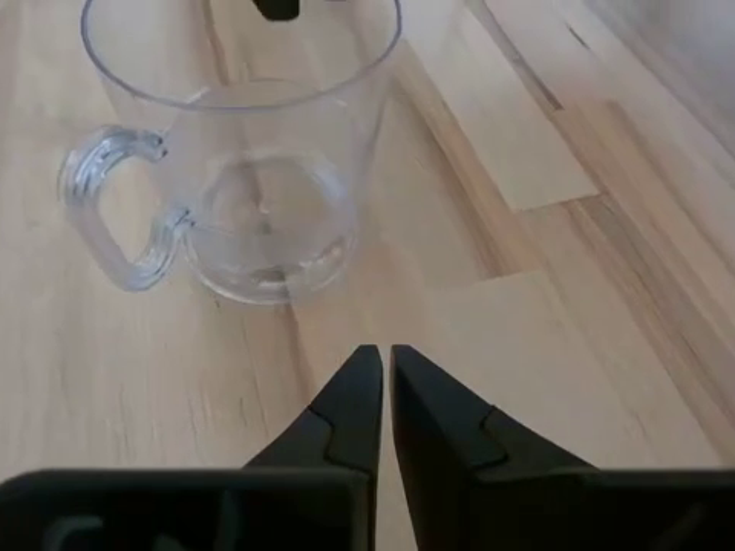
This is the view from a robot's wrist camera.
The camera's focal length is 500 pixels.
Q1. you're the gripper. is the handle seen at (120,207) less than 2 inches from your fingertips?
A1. no

